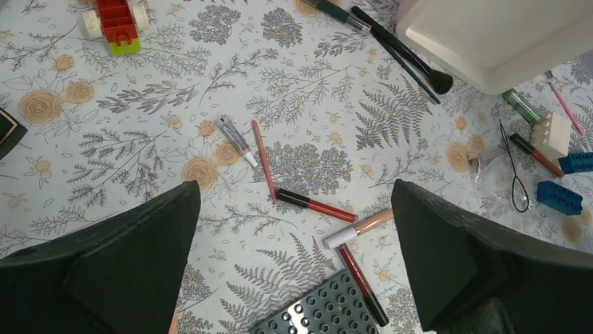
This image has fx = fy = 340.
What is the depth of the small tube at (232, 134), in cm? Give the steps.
Real span ≈ 7.2 cm
Edges: (219, 118), (257, 164)
Span in the image = √((257 - 219)² + (164 - 118)²) = 60 px
Depth = focal length · real span / span in the image = 340 · 7.2 / 60 = 40.8 cm
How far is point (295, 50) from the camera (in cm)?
47.4
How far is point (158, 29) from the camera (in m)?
0.426
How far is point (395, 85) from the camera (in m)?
0.506
